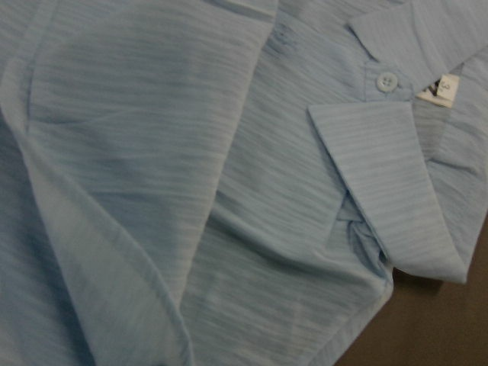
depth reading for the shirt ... 182 mm
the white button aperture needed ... 13 mm
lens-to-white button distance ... 213 mm
